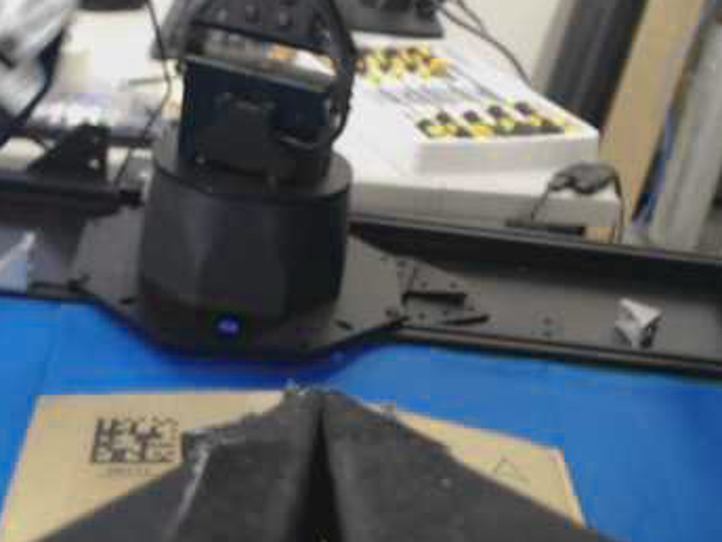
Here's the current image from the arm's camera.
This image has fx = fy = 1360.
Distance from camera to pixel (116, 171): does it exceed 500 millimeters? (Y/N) Y
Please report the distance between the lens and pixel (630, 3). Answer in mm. 2691 millimeters
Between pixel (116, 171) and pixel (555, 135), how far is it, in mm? 440 millimeters
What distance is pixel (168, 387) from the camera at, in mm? 748 millimeters
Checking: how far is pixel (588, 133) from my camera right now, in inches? 51.1 inches
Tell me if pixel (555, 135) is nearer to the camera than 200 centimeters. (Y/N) Y
